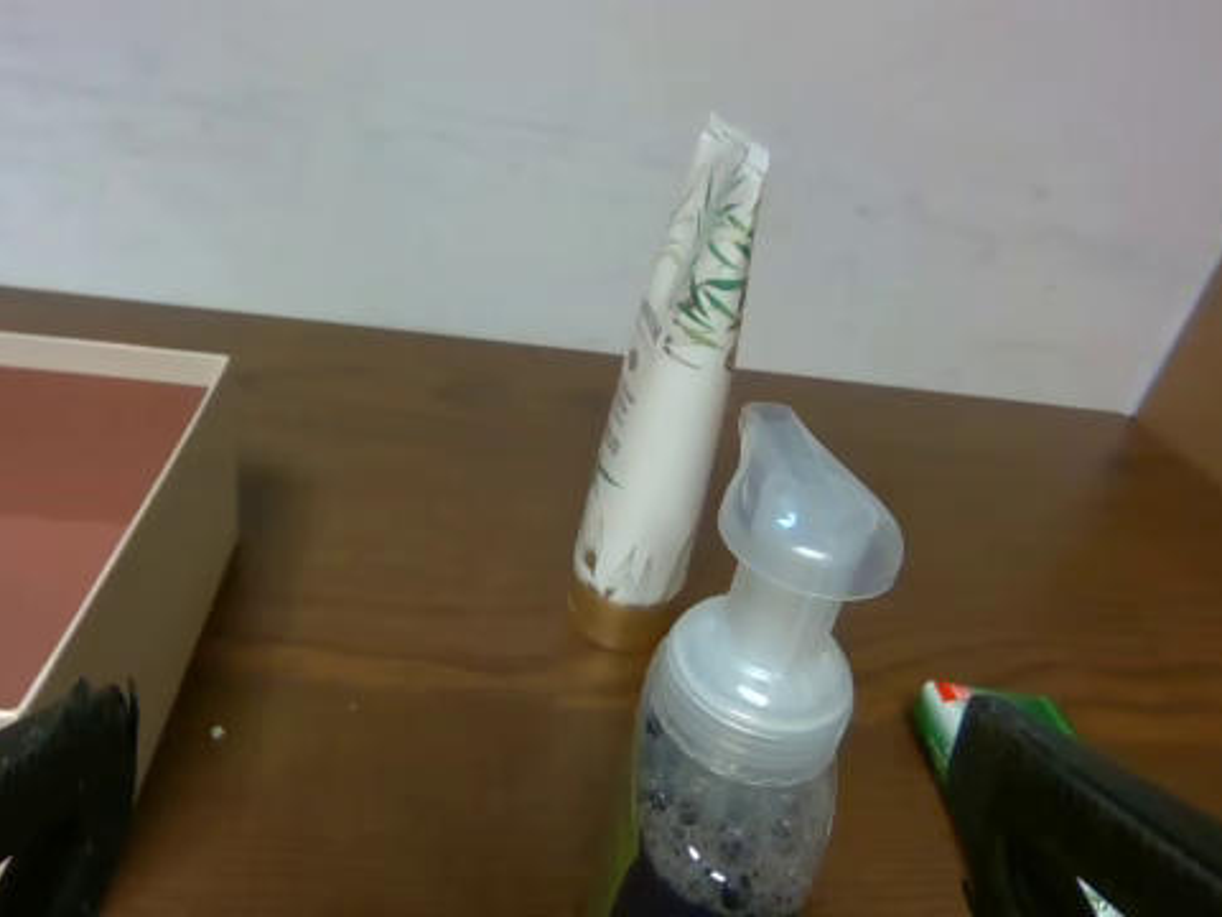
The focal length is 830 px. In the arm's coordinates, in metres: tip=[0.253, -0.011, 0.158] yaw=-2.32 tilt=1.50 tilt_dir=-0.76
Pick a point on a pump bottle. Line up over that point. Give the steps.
Pump bottle: at (752, 739)
Spot straight below the gripper: below the image
Error right in the image ≈ 0.048 m
Error up in the image ≈ 0.051 m
Image right, in the arm's axes = (cos(yaw), sin(yaw)) = (cos(-2.32), sin(-2.32)) = (-0.681, -0.732)
Image up, in the arm's axes = (-sin(yaw), cos(yaw)) = (0.732, -0.681)
Move = error right * image right + error up * image up = 0.048 * (-0.681, -0.732) + 0.051 * (0.732, -0.681) = (0.005, -0.070) m
Goal = tip + move = (0.253, -0.011) + (0.005, -0.070) = (0.258, -0.081) m
Distance to move = sqrt(0.005^2 + (-0.070)^2) = 0.070 m
Lined up to begin with (within 0.02 m)? 0.070 >= 0.02, so no
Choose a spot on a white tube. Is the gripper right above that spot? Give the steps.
White tube: at (670, 380)
Spot straight below the gripper: below the image
Error right in the image ≈ 0.050 m
Error up in the image ≈ 0.199 m
Image right, in the arm's axes = (cos(yaw), sin(yaw)) = (cos(-2.32), sin(-2.32)) = (-0.681, -0.732)
Image up, in the arm's axes = (-sin(yaw), cos(yaw)) = (0.732, -0.681)
Move = error right * image right + error up * image up = 0.050 * (-0.681, -0.732) + 0.199 * (0.732, -0.681) = (0.112, -0.172) m
Goal = tip + move = (0.253, -0.011) + (0.112, -0.172) = (0.365, -0.183) m
Distance to move = sqrt(0.112^2 + (-0.172)^2) = 0.205 m
Lined up (within 0.02 m)? 0.205 >= 0.02, so no
